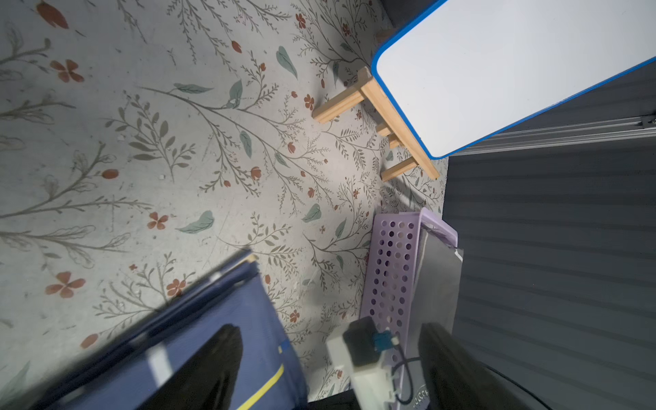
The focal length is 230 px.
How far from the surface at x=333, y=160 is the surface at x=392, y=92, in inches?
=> 4.2 in
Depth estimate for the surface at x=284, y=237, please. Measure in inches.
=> 9.9 in
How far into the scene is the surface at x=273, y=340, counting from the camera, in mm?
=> 239 mm
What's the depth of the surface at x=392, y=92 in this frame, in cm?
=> 24.6 cm
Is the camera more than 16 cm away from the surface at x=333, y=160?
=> yes
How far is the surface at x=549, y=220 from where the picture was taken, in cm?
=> 60.0 cm
